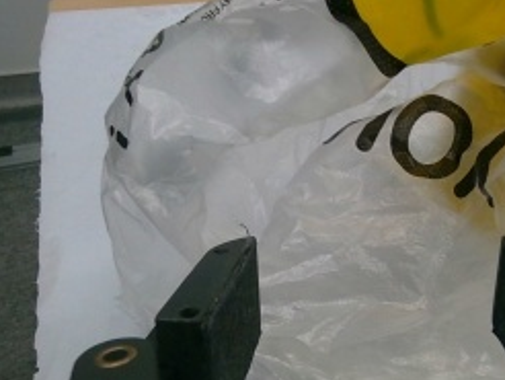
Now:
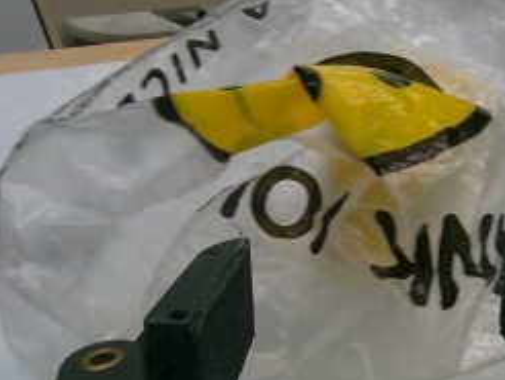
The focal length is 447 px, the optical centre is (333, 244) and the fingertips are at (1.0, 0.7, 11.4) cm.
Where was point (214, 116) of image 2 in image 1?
[396, 14]
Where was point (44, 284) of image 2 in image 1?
[170, 206]
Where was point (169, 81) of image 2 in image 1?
out of view
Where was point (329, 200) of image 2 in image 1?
[482, 137]
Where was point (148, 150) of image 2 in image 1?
[302, 58]
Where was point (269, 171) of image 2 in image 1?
[413, 101]
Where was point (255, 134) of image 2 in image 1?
[432, 45]
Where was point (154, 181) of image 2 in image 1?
[301, 97]
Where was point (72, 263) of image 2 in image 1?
[200, 186]
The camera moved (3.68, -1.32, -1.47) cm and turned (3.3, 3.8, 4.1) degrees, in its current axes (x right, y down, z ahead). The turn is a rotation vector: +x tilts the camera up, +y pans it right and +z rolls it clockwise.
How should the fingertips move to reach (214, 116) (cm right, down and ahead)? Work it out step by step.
Match in image 1: (396, 14)
Lens distortion: small
With the camera's turn undone = (396, 14) rotated by (-3.3, -3.8, -4.1) degrees = (350, 44)
Parallax in x = 350 - 214 = 136 px
Pixels from centre = 350 - 333 = 17 px
Depth = (focal length · move right - pixels from centre · move ahead) / parallax = (447 · 3.68 - 17 · (-1.47)) / 136 = (1644.96 - (-24.99)) / 136 = 1669.95 / 136 = 12.3 cm
Right of the camera = (x - centre x) · depth / focal length = (214 - 333) · 12.3 / 447 = -3.3 cm
Down from the camera = (y - centre y) · depth / focal length = (116 - 244) · 12.3 / 447 = -3.5 cm
From the fingertips = (right, down, depth) - fingertips = (-3.3, -3.5, 12.3) - (1.0, 0.7, 11.4) = (-4.3, -4.2, 0.9) cm
Would closing now pinch that exact spot? no
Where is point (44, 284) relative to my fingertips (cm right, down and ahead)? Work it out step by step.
Match in image 1: (170, 206)
Lens distortion: small
With the camera's turn undone = (170, 206) rotated by (-3.3, -3.8, -4.1) degrees = (135, 244)
Parallax in x = 135 - 44 = 91 px
Pixels from centre = 135 - 333 = -198 px
Depth = (focal length · move right - pixels from centre · move ahead) / parallax = (447 · 3.68 - (-198) · (-1.47)) / 91 = (1644.96 - 291.06) / 91 = 1353.9 / 91 = 14.9 cm
Right of the camera = (x - centre x) · depth / focal length = (44 - 333) · 14.9 / 447 = -9.6 cm
Down from the camera = (y - centre y) · depth / focal length = (284 - 244) · 14.9 / 447 = 1.3 cm
From the fingertips = (right, down, depth) - fingertips = (-9.6, 1.3, 14.9) - (1.0, 0.7, 11.4) = (-10.6, 0.6, 3.5) cm
Would closing now pinch that exact spot? no
